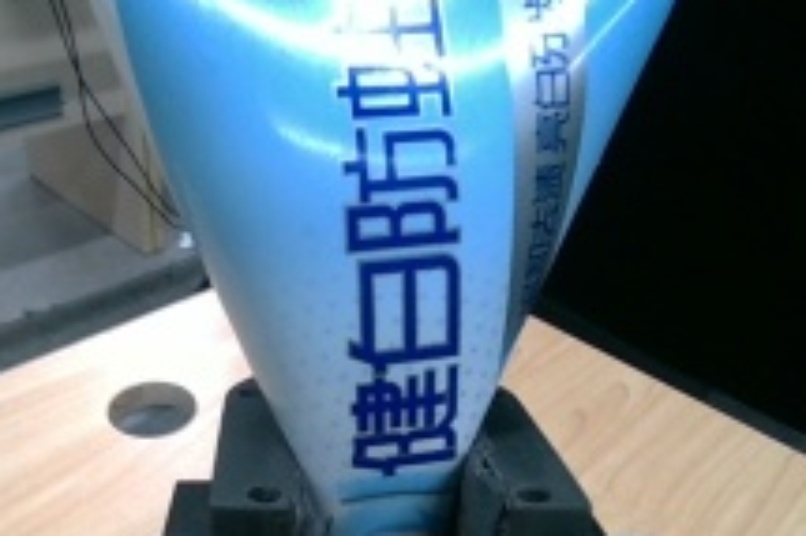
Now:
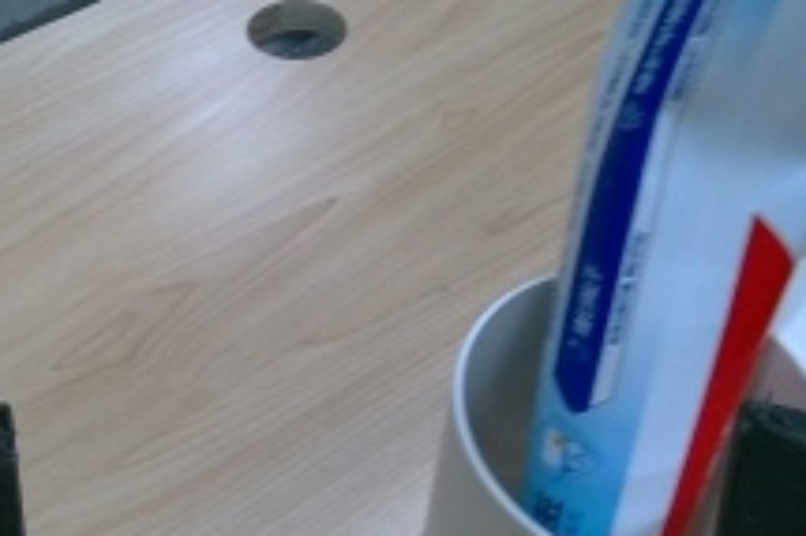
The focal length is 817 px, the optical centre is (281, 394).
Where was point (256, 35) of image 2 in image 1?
[117, 411]
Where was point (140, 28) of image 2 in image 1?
[14, 406]
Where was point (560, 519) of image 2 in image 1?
out of view
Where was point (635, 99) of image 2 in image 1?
moved
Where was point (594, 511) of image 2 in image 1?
out of view
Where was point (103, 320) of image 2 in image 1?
out of view
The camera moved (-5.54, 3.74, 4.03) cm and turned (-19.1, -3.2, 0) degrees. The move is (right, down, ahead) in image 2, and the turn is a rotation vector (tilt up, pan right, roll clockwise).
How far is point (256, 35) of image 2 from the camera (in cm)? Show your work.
In image 1: (117, 411)
Lens distortion: small
Corrected for the turn = (117, 411) rotated by (19.1, 3.2, 0) degrees = (157, 131)
Shift in x = 157 − 256 = -99 px
Pixels from centre = 157 − 281 = -124 px
Depth = (focal length × move right − pixels from centre × move ahead) / shift = (817 × (-5.54) − (-124) × 4.03) / (-99) = (-4526.18 − (-499.72)) / (-99) = -4026.46 / (-99) = 40.7 cm
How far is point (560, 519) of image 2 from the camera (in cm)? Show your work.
In image 1: out of view, so can't triangulate
Estimated depth ≈ 18.6 cm
